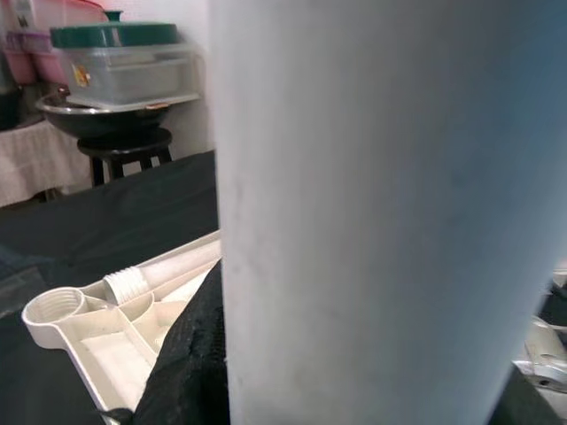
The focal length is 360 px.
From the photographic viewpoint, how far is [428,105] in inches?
1.74

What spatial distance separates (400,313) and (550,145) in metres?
0.03

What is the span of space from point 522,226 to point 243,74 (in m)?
0.04

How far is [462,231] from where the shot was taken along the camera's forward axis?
0.05 m

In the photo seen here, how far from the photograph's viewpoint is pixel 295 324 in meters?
0.06

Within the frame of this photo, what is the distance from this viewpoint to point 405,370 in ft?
0.20

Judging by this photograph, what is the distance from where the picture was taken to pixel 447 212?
49 millimetres

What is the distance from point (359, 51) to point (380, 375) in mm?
51

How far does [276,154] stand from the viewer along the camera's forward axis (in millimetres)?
53

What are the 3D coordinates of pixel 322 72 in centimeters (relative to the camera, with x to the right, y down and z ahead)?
(0.5, -1.8, 4.7)

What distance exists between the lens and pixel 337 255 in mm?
54

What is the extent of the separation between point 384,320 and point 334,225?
17 mm

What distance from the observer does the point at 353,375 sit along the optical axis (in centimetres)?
6.2

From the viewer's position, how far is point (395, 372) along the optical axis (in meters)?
0.06

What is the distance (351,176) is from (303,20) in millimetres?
21

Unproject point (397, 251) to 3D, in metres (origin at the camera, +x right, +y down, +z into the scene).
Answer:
(0.016, 0.006, 0.051)

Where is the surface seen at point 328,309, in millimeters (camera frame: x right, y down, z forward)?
(7, 16, 58)
